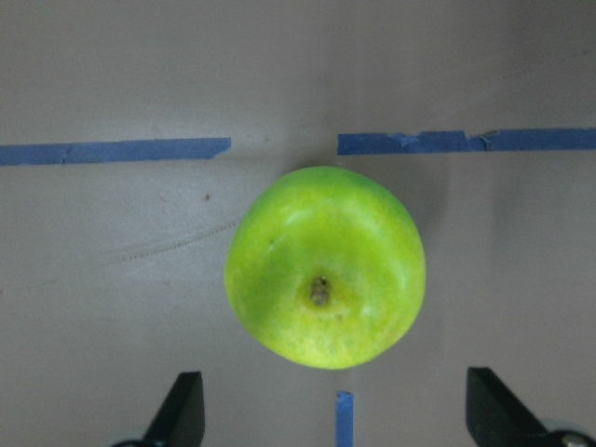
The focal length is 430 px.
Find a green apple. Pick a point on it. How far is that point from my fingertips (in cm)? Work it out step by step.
Where the fingertips would meet: pixel (331, 379), depth ≈ 16.0 cm
Green apple: pixel (326, 272), depth ≈ 15.9 cm
Forward = object depth − fingertip depth = 15.9 − 16.0 = -0.1 cm
Right of the fingertips ≈ -0.2 cm
Down from the fingertips ≈ -4.0 cm
Distance = √(forward² + right² + down²) = √((-0.1)² + (-0.2)² + (-4.0)²) = 4.0 cm
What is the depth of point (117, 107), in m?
0.203
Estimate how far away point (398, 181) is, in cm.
20.8
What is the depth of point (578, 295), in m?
0.221
